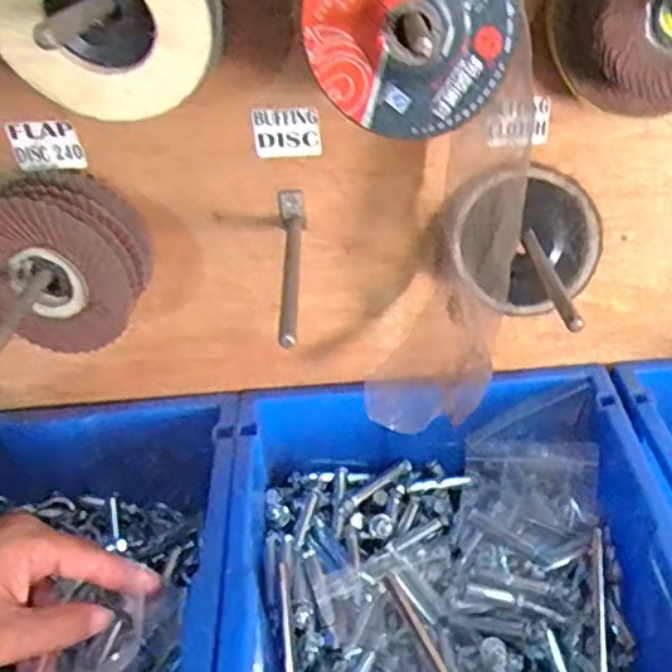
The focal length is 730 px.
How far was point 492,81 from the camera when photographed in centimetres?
35.0

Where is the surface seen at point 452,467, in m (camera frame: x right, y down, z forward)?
(0.097, 0.109, 0.600)

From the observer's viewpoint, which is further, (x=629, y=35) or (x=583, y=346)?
(x=583, y=346)

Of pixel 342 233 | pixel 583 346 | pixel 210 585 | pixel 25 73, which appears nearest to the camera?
pixel 25 73

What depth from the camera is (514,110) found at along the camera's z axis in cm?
44.8

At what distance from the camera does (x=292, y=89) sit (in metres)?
0.450

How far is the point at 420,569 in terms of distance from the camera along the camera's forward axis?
547 millimetres

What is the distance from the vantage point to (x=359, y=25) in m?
0.335

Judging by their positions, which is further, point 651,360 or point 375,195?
point 651,360

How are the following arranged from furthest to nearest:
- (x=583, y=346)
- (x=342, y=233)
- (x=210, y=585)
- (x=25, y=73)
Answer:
(x=583, y=346) > (x=342, y=233) > (x=210, y=585) > (x=25, y=73)

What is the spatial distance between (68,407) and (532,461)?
371 millimetres

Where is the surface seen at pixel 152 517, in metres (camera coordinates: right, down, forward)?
(-0.149, 0.150, 0.620)

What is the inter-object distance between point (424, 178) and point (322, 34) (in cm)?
15.8

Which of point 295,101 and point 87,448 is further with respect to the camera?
point 87,448

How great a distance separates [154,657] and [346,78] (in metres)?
0.379

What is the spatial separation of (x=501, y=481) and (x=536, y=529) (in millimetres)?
48

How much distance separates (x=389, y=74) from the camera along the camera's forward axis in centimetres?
34.6

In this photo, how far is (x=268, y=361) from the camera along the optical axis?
1.887 ft

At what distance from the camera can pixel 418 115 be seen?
359 millimetres

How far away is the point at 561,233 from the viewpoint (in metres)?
0.457

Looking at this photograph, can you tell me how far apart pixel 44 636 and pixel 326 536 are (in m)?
0.224

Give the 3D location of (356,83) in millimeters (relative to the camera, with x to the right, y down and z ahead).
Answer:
(11, -119, 351)

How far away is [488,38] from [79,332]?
11.53 inches
